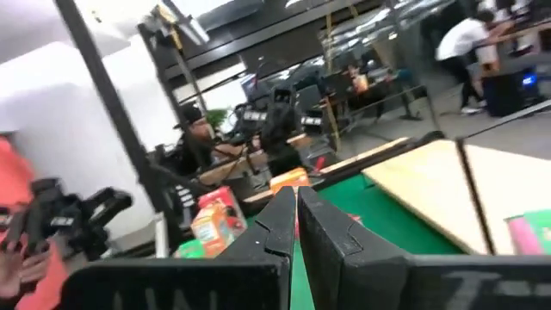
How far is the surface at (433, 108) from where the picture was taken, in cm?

416

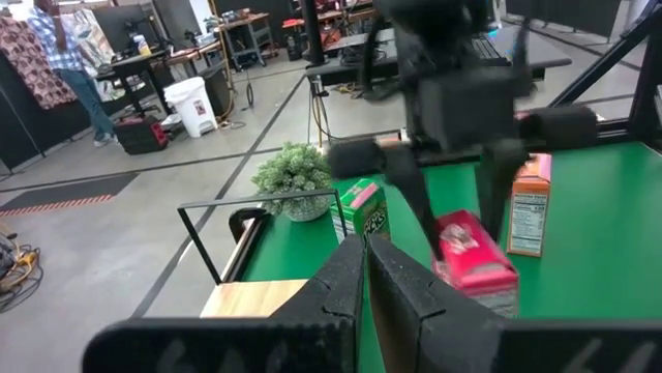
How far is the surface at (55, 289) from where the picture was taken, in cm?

205

